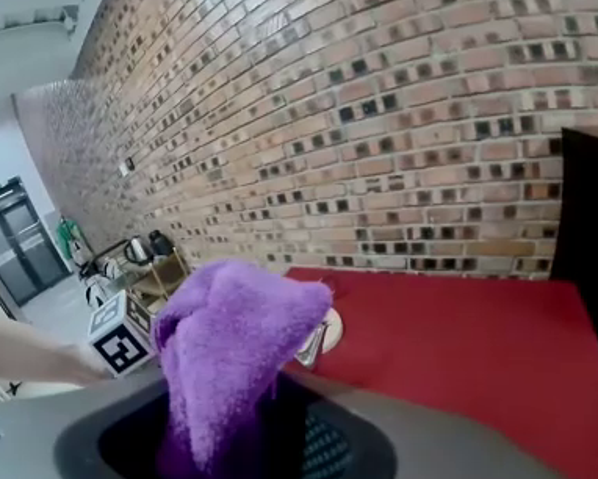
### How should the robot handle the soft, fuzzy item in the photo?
Pinch a fold of it firmly and lift it slowly so it doesn't slip or snag.

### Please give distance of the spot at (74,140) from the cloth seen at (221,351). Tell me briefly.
Estimated: 300.0 centimeters.

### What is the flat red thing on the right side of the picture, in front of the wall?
A red-covered tabletop

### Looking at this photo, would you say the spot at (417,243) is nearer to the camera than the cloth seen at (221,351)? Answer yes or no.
no

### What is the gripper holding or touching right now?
It appears to be holding a fuzzy purple cloth.

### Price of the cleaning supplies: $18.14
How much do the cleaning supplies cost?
$18.14

